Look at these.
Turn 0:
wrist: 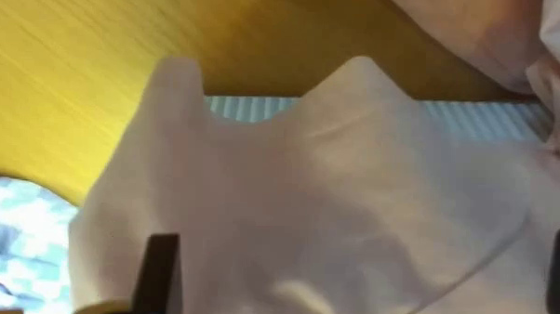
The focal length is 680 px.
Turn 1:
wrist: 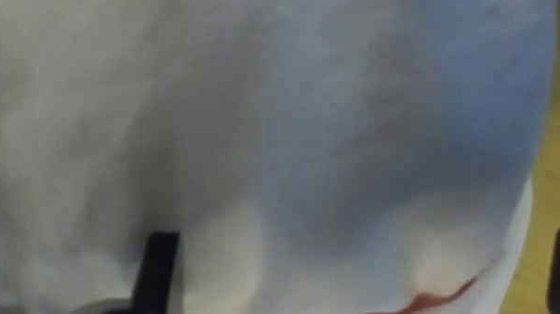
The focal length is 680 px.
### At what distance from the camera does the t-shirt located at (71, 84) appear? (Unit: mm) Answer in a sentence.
I'd estimate 155 millimeters.

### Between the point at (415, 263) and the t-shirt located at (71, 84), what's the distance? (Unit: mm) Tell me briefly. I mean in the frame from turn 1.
Estimated: 98 millimeters.

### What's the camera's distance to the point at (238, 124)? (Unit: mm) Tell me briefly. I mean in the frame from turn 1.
Maybe 162 millimeters.

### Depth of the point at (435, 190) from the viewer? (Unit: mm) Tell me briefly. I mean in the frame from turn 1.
Close to 173 millimeters.

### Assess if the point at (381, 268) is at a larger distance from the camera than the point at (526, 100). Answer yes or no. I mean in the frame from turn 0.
No.

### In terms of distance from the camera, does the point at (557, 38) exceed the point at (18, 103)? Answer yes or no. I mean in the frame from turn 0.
No.

